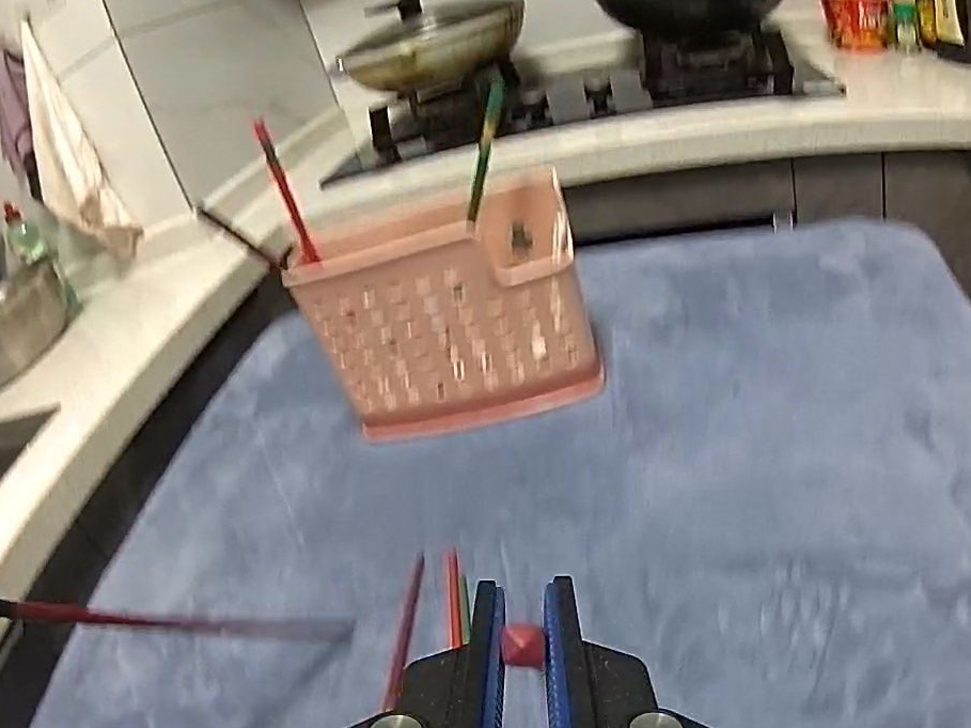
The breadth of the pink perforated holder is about 179 millimeters.
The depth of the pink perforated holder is 424 millimeters.
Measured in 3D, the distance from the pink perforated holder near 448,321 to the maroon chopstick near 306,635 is 217 millimeters.
